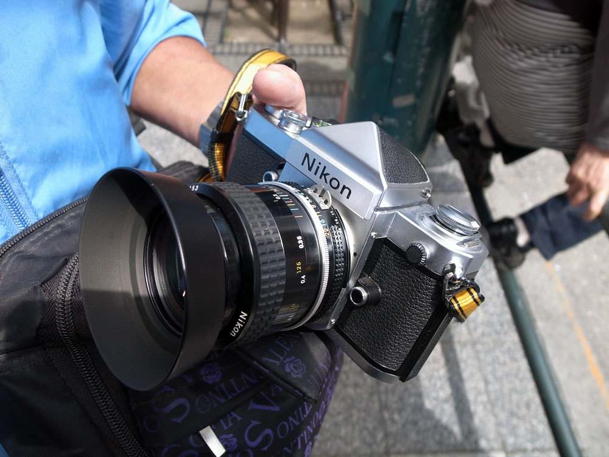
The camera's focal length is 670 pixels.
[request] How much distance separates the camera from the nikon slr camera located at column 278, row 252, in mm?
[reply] 264 mm
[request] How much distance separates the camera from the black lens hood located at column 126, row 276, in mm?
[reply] 267 mm
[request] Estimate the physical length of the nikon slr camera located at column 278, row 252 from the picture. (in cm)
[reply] 16.2 cm
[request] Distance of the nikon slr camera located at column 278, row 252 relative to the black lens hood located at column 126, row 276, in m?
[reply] 0.061 m
